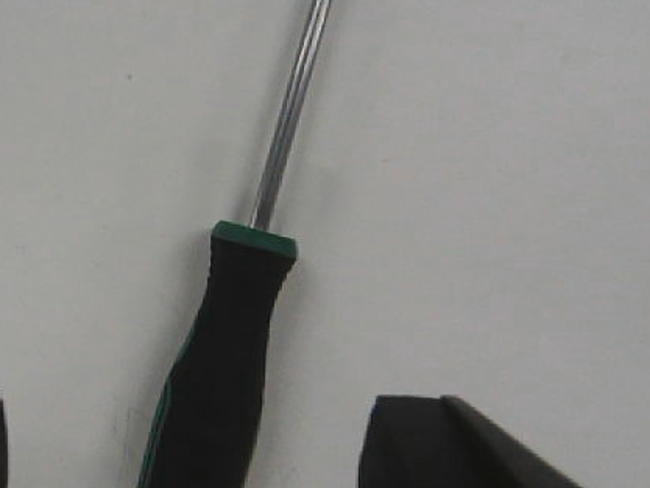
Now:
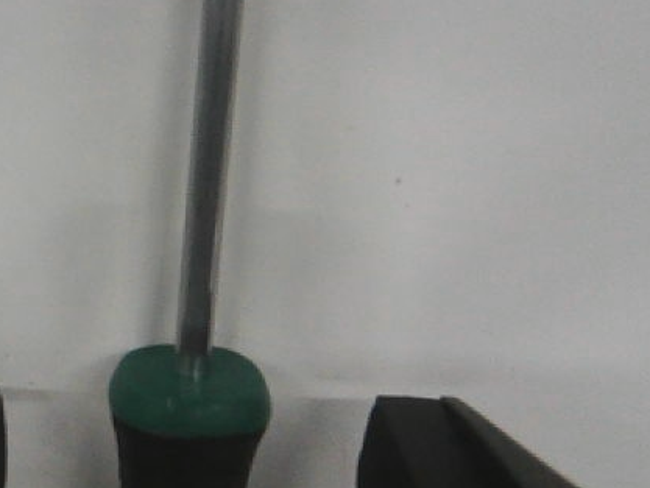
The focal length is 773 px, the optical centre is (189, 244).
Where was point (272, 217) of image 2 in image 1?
[300, 174]
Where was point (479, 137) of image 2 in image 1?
[425, 152]
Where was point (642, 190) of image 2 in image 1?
[519, 202]
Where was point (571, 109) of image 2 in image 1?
[480, 146]
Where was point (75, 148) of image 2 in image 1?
[199, 113]
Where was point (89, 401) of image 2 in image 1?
[173, 263]
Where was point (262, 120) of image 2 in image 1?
[304, 118]
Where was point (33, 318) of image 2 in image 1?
[153, 206]
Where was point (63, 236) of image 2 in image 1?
[181, 161]
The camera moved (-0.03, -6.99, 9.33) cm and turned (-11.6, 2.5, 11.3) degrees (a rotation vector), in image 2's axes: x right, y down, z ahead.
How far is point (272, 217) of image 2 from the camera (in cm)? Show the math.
Same point in image 1: (300, 174)
Lens distortion: small
With the camera's turn undone = (300, 174) rotated by (11.6, -2.5, -11.3) degrees = (238, -5)
Parallax in y = -5 - 217 = -222 px
Pixels from centre = -5 - 244 = -249 px
Depth = (focal length · move down - pixels from centre · move ahead) / parallax = (773 · (-6.99) - (-249) · 9.33) / (-222) = (-5403.27 - (-2323.17)) / (-222) = -3080.1 / (-222) = 13.9 cm
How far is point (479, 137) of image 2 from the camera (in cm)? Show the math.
Same point in image 1: (425, 152)
Lens distortion: small
With the camera's turn undone = (425, 152) rotated by (11.6, -2.5, -11.3) degrees = (361, -54)
Parallax in y = -54 - 137 = -191 px
Pixels from centre = -54 - 244 = -298 px
Depth = (focal length · move down - pixels from centre · move ahead) / parallax = (773 · (-6.99) - (-298) · 9.33) / (-191) = (-5403.27 - (-2780.34)) / (-191) = -2622.93 / (-191) = 13.7 cm
